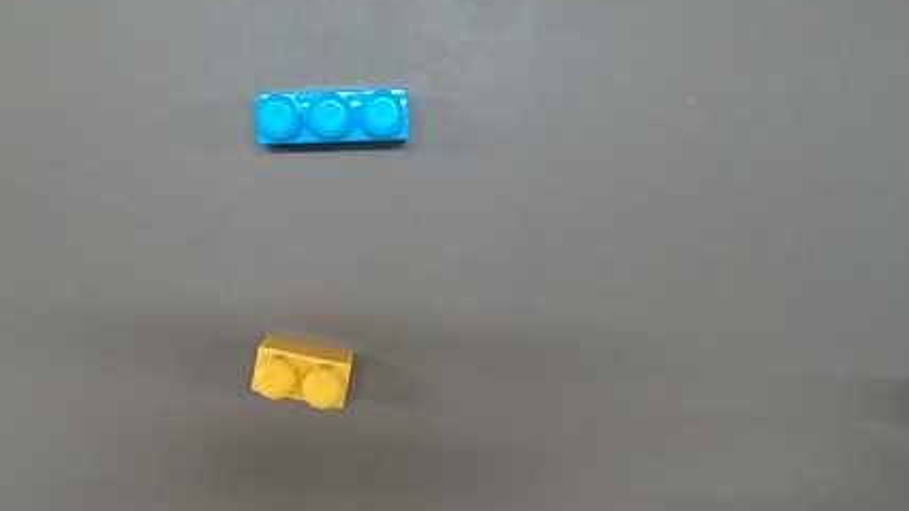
**Question:** Which way should the yellow block at (294, 368) be pushed to move it toward the nearest side edge of the photo, left or right?
(A) left (B) right
**Answer:** A

**Question:** Discarding the one that sits higher in the picture, which of the yellow block at (294, 368) or the blue three-stud brick at (304, 116) is kept?
(A) the blue three-stud brick (B) the yellow block
**Answer:** B

**Question:** As a diptych made by cutting this image in two, which panel shows the blue three-stud brick at (304, 116), right or left?
(A) left (B) right
**Answer:** A

**Question:** Swinging the camera left or right would put the blue three-stud brick at (304, 116) farther from the centre of view. Which is it?
(A) left (B) right
**Answer:** B

